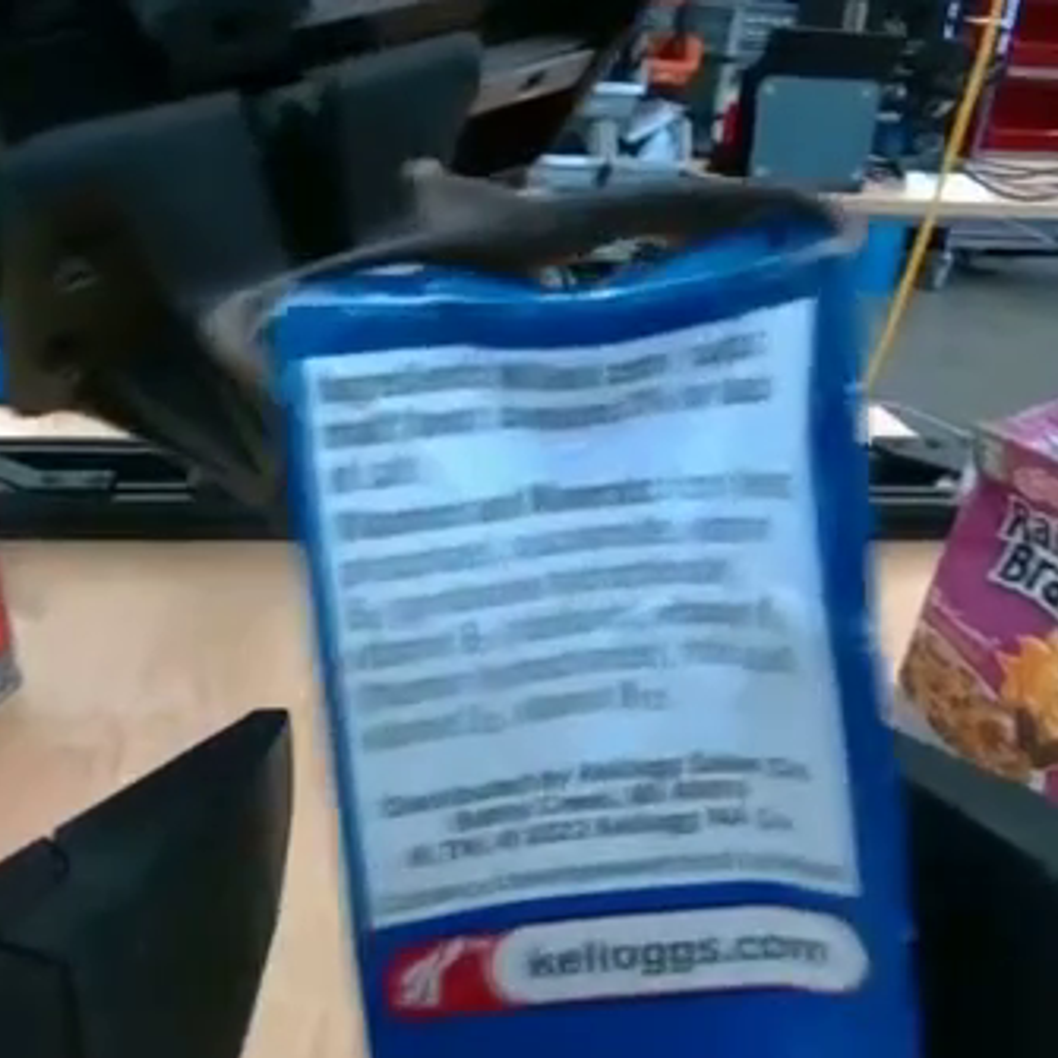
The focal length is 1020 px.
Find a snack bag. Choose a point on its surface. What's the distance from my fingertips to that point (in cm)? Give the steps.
Where the fingertips would meet: pixel (542, 749), depth ≈ 10.9 cm
Snack bag: pixel (582, 462), depth ≈ 6.8 cm
Forward = object depth - fingertip depth = 6.8 - 10.9 = -4.1 cm
Right of the fingertips ≈ -0.1 cm
Down from the fingertips ≈ -2.6 cm
Distance = √(forward² + right² + down²) = √((-4.1)² + (-0.1)² + (-2.6)²) = 4.9 cm
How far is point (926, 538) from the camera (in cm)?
49.5
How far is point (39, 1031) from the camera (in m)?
0.06
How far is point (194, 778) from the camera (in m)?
0.09
